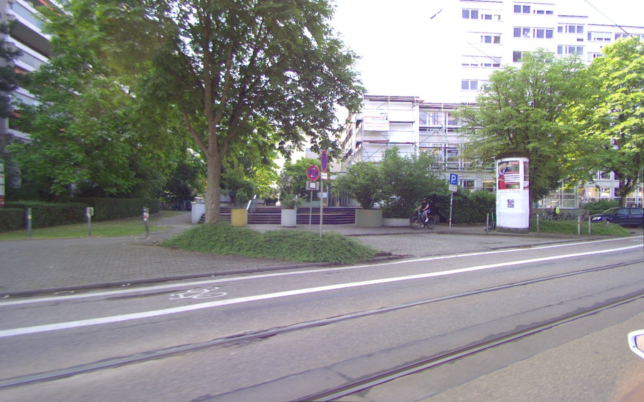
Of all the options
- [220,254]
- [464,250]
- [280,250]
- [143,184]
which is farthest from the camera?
[143,184]

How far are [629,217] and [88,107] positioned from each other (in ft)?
121

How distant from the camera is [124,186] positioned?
2092 centimetres

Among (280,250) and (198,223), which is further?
(198,223)

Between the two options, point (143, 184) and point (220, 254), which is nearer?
point (220, 254)

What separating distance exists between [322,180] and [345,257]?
1776 centimetres

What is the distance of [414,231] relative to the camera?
17082mm

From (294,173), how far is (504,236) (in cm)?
1760

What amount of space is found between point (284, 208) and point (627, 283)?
2041 cm

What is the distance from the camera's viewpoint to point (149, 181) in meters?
19.0

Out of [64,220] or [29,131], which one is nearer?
[64,220]

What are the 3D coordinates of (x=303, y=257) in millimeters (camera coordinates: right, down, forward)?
(-588, 1455, 9241)

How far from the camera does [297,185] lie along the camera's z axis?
29.3 meters

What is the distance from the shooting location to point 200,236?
12232 mm

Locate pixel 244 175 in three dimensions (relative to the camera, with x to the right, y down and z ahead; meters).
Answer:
(-7.30, -2.49, 29.96)

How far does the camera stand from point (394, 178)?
66.5 ft

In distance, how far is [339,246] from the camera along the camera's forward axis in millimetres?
9959

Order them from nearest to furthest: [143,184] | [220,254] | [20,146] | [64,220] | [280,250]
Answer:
[220,254]
[280,250]
[64,220]
[20,146]
[143,184]

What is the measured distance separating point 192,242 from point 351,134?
690cm

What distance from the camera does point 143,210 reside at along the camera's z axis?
21.5 meters

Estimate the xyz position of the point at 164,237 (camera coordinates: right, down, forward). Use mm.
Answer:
(-5752, 1163, 11839)

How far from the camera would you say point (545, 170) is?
20.6 m

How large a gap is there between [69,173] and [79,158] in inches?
115
